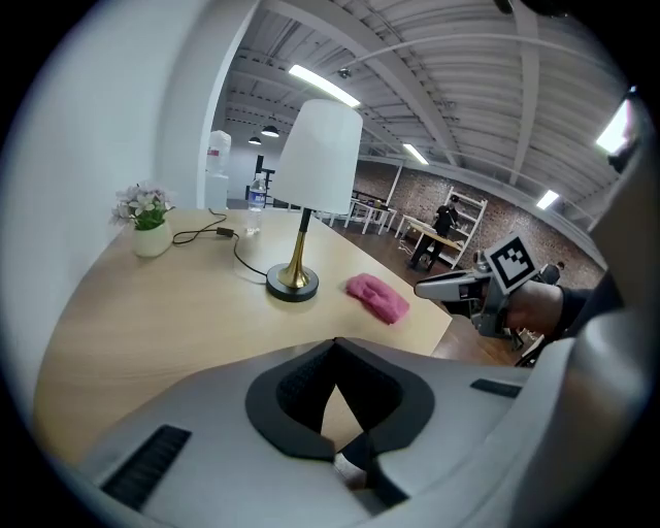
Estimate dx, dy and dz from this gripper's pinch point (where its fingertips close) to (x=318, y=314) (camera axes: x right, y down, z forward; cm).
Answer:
(-3.7, 6.6, 21.9)

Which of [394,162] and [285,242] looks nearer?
[285,242]

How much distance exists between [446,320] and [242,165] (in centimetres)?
626.0

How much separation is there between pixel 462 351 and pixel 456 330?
0.334 m

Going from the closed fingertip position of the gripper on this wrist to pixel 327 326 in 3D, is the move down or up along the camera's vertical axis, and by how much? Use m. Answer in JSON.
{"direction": "down", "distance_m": 0.085}

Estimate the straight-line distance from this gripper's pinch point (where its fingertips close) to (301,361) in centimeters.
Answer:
4.4

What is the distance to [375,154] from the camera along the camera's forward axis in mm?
5349

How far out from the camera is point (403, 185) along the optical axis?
487.7 centimetres

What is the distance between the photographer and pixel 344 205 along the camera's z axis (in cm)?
25.2

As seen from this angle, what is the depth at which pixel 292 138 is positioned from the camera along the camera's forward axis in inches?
8.25

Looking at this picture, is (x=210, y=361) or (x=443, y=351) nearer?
(x=210, y=361)

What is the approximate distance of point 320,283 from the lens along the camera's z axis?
43.1 cm

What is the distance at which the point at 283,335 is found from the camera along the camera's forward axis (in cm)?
25.9

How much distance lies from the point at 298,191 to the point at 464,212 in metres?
5.073

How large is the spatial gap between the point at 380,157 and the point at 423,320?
6575 mm

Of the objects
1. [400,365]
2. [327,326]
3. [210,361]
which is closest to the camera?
[400,365]

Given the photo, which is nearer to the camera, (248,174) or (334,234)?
(334,234)

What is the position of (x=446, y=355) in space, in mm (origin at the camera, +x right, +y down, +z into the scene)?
(1170, 979, 1226)

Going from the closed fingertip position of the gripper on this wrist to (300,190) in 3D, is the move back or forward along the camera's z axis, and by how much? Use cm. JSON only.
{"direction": "forward", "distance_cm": 10.9}

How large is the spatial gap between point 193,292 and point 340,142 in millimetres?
402

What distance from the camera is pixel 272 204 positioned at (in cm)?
367.6

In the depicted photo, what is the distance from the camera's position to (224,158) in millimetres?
1309

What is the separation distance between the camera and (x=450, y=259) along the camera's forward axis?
3.694 metres

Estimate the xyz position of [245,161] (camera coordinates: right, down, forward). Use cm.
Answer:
(-293.8, -338.8, 442.1)

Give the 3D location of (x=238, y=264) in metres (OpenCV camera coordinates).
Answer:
(-0.258, 0.013, 0.396)

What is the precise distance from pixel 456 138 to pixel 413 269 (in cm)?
310.3

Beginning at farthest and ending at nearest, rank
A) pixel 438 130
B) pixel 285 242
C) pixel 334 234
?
pixel 438 130 → pixel 334 234 → pixel 285 242
